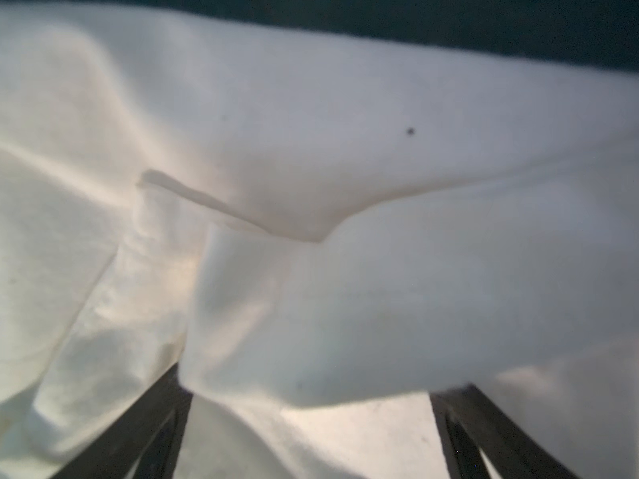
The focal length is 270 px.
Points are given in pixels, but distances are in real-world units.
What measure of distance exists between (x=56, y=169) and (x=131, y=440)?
0.238ft

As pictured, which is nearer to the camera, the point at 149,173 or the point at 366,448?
the point at 149,173

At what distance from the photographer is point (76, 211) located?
0.260 ft

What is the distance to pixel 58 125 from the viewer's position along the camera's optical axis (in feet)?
0.223

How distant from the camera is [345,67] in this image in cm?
6.9

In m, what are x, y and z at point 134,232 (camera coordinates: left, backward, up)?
(0.059, -0.082, 0.002)

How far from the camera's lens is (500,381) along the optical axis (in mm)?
99

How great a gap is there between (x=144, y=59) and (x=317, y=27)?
0.046 meters

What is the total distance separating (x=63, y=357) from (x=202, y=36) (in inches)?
4.55

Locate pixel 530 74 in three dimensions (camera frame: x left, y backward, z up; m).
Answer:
(-0.051, -0.067, 0.038)

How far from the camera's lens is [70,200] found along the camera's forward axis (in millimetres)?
78

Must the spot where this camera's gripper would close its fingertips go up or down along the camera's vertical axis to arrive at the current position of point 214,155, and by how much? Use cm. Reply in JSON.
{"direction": "up", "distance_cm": 6.9}

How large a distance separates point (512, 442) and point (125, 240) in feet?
0.380

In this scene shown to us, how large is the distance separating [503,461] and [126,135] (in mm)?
123

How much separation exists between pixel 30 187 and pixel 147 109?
44 mm

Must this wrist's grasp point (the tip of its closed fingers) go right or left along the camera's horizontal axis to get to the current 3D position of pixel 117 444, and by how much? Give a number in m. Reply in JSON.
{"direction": "left", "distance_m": 0.039}

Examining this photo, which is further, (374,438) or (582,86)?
(374,438)

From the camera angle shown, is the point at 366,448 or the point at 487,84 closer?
the point at 487,84

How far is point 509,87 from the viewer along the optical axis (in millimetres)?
68

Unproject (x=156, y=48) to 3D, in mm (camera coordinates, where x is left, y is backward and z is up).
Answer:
(42, -65, 47)

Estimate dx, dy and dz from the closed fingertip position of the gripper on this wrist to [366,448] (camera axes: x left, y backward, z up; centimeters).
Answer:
(-2.6, -1.6, -3.2)

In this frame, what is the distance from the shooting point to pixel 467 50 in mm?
65

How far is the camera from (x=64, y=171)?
7.4 cm

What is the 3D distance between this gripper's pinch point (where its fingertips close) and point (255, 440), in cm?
4.2

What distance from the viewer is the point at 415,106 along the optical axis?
7.1 cm
